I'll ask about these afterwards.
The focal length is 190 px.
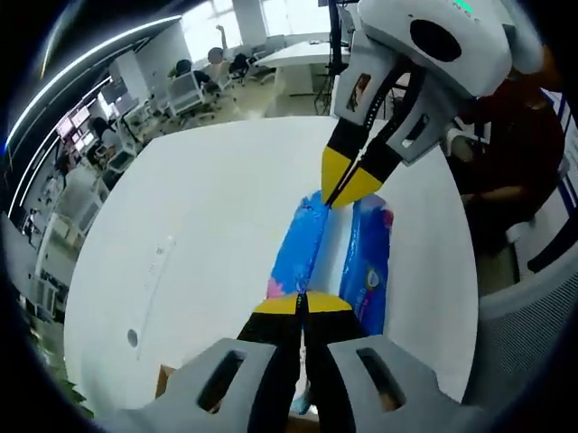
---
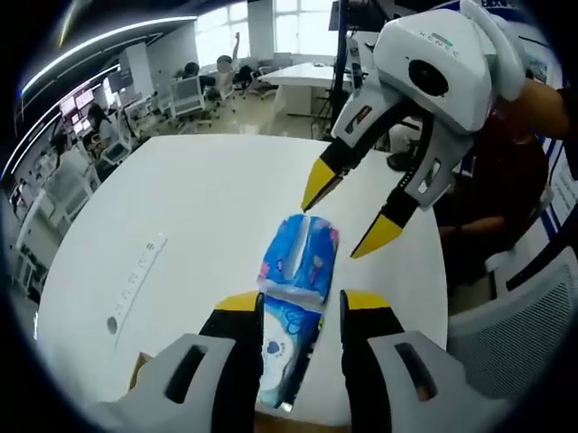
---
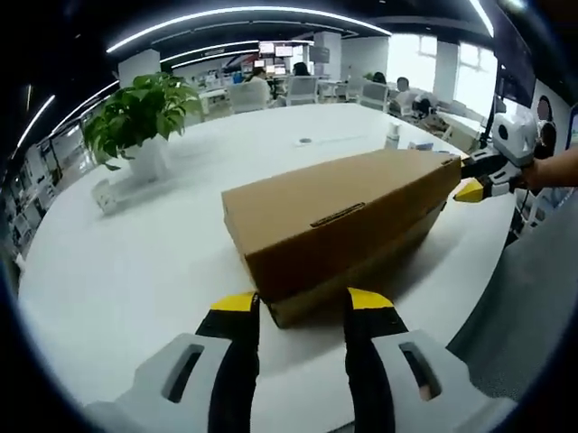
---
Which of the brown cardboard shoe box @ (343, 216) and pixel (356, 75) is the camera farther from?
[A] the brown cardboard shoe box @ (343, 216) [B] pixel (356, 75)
B
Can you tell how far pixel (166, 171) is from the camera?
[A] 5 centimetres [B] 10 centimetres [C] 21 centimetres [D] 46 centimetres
D
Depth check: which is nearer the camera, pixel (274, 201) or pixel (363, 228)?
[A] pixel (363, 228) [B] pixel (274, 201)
A
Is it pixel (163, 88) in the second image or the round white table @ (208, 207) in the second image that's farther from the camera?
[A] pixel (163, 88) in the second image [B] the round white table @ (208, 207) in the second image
A
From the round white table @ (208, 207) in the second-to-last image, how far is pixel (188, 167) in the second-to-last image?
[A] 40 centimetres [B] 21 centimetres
B
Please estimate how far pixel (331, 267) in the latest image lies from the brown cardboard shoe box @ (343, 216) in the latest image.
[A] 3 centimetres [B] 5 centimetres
A
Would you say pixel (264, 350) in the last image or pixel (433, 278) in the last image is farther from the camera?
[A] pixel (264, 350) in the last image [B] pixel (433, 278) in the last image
B
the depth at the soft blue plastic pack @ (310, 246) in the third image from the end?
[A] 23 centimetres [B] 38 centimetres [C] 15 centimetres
C
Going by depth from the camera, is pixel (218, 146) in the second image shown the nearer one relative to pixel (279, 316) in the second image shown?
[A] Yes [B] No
B
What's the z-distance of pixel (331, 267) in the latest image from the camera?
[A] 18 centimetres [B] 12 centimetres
B
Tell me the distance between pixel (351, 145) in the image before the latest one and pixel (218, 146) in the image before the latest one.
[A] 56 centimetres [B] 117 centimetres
A
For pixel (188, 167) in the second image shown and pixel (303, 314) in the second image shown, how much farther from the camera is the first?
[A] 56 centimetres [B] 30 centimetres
B
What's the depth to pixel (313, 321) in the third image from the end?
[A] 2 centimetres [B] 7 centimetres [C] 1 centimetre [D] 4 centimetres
B
